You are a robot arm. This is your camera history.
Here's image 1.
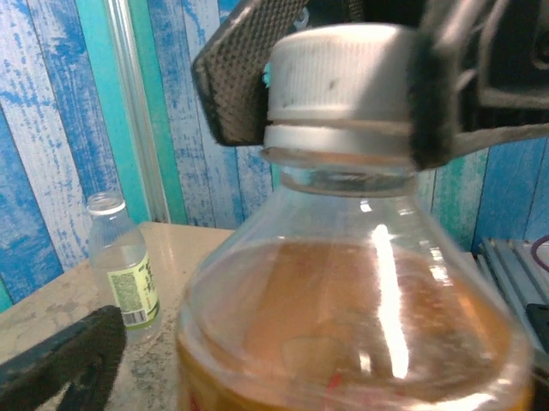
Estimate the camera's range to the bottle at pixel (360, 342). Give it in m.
0.058
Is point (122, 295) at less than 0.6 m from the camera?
Yes.
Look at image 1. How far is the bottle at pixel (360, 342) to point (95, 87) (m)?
0.781
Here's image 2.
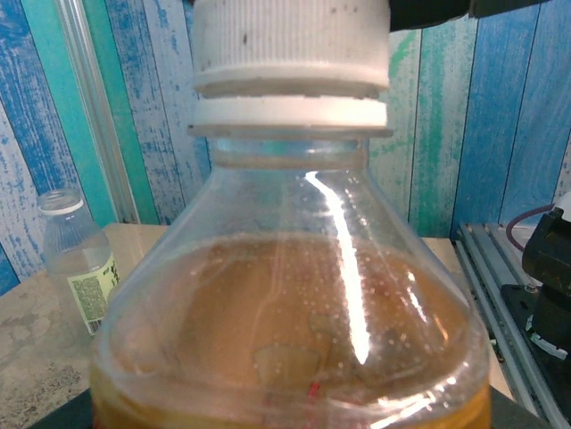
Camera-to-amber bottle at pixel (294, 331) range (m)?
0.059
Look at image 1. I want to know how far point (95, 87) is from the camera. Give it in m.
0.683
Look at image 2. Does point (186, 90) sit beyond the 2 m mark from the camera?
No.
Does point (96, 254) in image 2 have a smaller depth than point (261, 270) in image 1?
No.
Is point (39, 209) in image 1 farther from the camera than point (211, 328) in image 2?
Yes.
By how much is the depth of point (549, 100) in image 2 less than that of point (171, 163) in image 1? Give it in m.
0.260
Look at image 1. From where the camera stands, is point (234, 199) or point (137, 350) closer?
point (137, 350)
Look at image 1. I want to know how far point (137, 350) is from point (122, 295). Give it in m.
0.083
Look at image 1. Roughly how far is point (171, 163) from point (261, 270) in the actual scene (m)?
0.795
